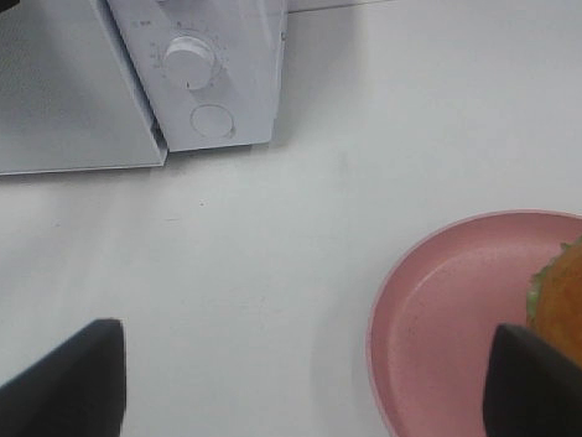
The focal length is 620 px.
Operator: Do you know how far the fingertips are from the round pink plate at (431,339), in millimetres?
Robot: around 280 millimetres
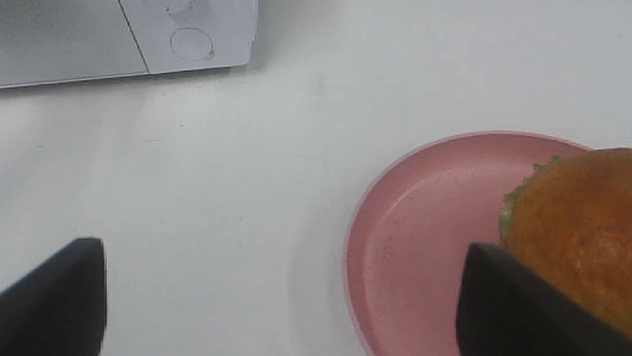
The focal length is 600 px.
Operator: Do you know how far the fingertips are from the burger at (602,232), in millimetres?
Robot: around 186 millimetres
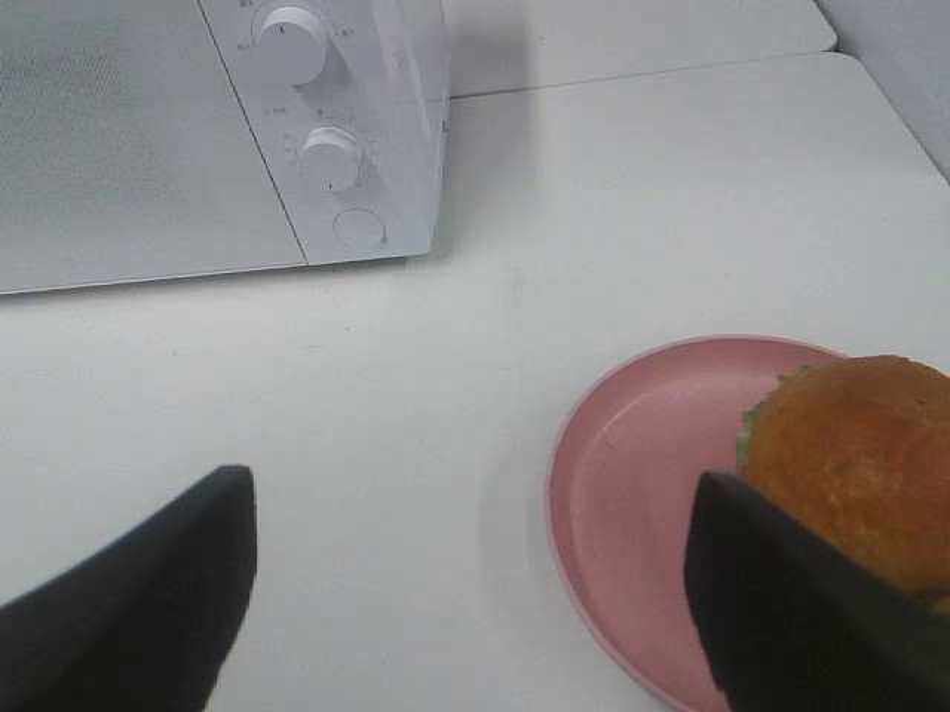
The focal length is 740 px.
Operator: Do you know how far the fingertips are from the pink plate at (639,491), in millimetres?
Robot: around 281 millimetres
